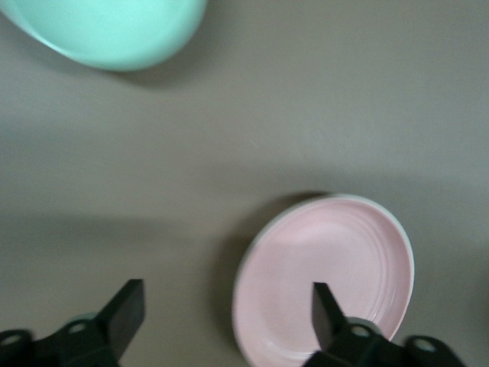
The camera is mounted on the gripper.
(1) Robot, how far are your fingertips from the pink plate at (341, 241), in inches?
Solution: roughly 6.7 inches
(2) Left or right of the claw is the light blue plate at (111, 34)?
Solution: left
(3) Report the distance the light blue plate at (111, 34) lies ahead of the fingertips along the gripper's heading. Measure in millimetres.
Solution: roughly 83 millimetres
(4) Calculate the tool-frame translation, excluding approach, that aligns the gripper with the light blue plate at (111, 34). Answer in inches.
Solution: left 3.8 inches / up 6.9 inches
